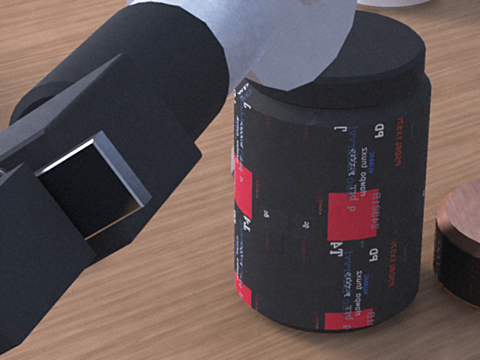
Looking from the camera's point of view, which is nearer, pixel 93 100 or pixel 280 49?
pixel 93 100

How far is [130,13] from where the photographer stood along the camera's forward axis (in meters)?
0.505

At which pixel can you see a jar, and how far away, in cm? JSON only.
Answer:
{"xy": [334, 184], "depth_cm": 67.5}

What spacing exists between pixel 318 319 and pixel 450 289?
70mm

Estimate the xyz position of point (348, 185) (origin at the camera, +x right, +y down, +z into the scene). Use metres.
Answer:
(0.045, 0.002, 0.675)

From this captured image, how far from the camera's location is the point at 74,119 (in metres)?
0.414

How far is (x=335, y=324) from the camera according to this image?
708 millimetres

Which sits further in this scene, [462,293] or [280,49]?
[462,293]

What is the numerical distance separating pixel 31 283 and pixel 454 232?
0.375m

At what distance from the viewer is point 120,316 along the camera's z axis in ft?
2.393

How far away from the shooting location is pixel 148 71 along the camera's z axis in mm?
476

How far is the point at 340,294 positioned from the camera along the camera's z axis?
2.298ft

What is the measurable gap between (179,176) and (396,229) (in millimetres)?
273

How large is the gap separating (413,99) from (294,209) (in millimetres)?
69

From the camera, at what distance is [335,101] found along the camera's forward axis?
26.01 inches

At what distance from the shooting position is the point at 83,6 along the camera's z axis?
105.9 centimetres

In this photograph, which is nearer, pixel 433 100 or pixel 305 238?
pixel 305 238

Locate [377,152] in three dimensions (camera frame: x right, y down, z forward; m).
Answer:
(0.057, -0.011, 0.672)
